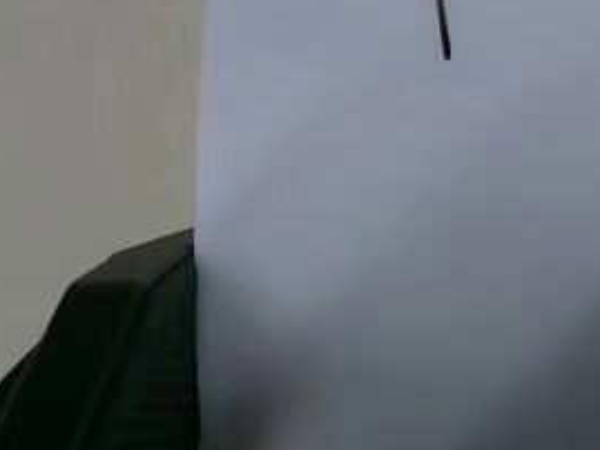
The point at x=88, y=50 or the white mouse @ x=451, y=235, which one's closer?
white mouse @ x=451, y=235
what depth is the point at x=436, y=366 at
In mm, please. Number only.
81
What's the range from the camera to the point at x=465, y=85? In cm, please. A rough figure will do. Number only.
9
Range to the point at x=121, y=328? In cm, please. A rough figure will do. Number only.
7
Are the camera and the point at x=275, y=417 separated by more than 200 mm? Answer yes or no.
No
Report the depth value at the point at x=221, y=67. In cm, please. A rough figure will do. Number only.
10
